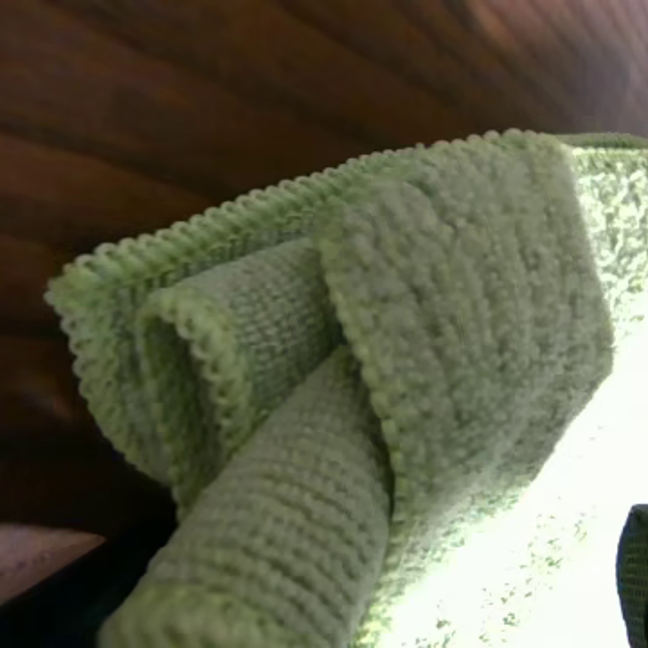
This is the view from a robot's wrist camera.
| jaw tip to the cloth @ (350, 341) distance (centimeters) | 4.3 |
